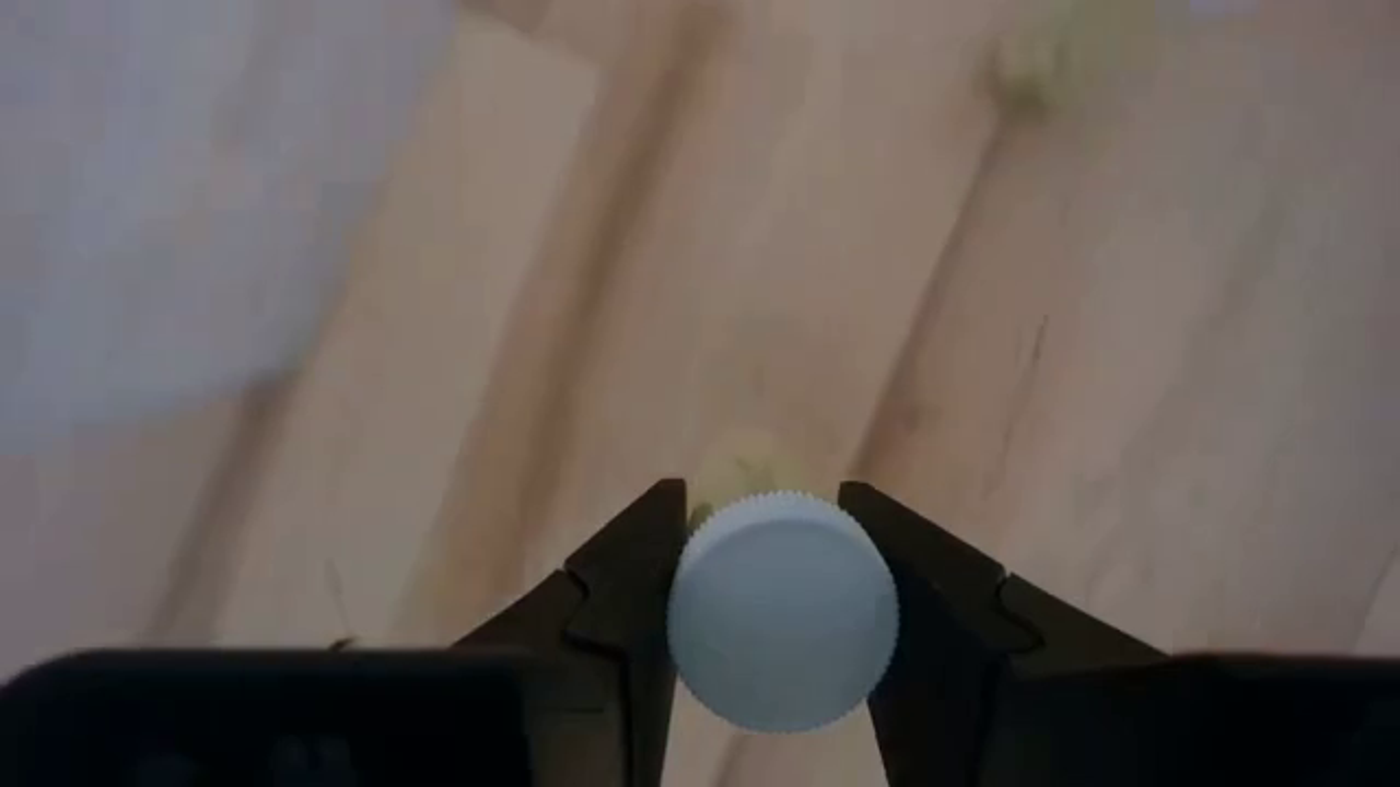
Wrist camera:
* **the white cap aperture needed:** 25 mm
